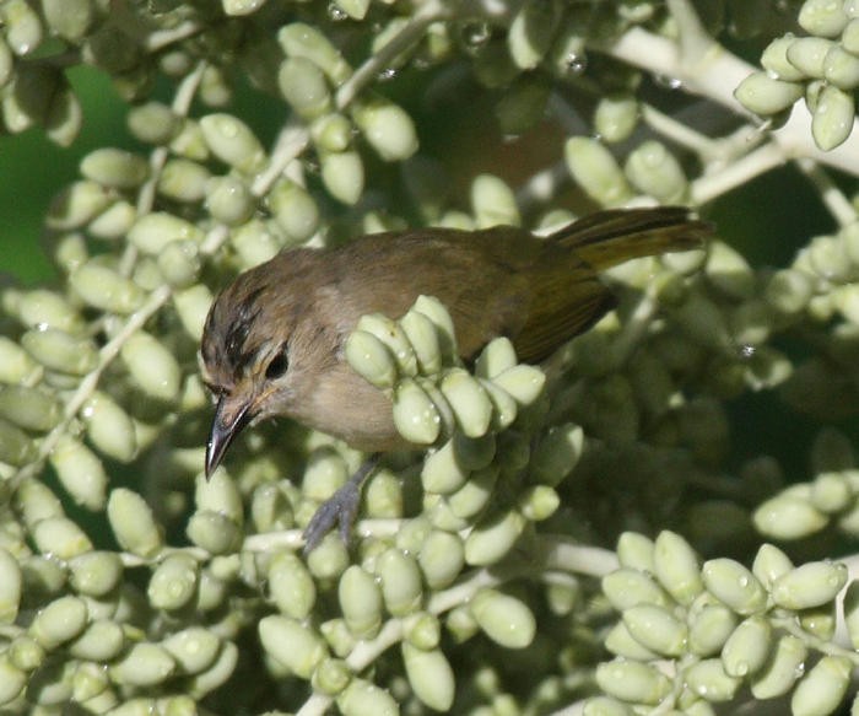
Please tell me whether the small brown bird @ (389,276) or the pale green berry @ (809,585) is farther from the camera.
small brown bird
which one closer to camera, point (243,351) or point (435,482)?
point (435,482)
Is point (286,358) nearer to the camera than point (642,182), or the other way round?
point (642,182)
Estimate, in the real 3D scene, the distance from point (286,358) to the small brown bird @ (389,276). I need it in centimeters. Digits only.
3.8
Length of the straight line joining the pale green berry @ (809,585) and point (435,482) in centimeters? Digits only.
7.7
